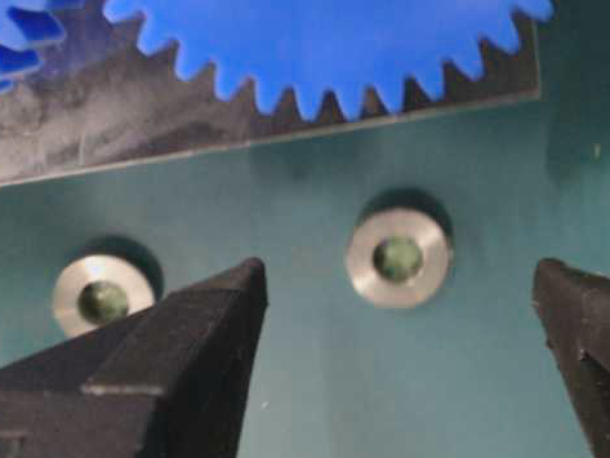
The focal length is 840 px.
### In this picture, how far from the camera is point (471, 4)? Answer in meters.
Maybe 0.124 meters.

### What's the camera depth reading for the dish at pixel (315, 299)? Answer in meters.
I'd need a view that shows the dish, and this one doesn't.

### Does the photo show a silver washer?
yes

